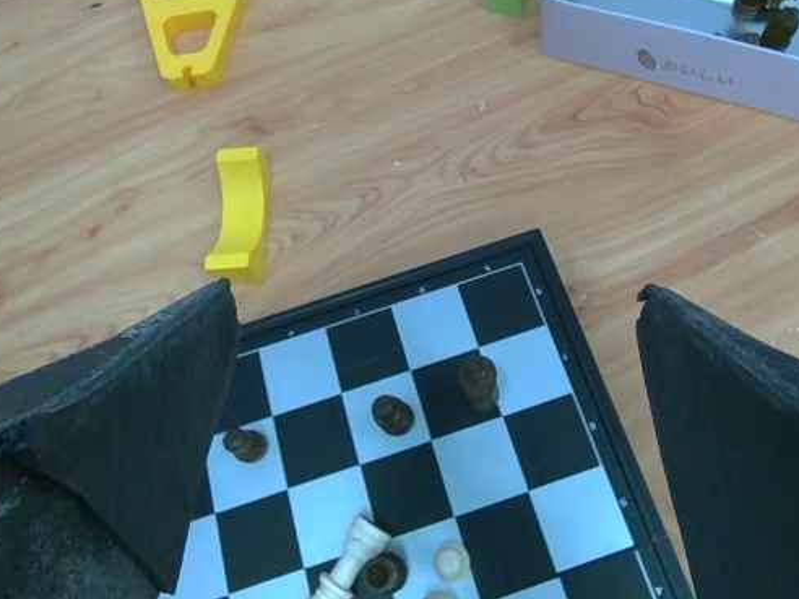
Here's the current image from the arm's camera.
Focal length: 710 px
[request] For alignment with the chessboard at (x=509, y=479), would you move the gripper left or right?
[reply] right
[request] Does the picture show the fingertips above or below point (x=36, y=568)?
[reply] above
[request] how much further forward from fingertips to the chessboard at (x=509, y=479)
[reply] around 28 mm
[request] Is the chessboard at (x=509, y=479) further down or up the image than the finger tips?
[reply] down
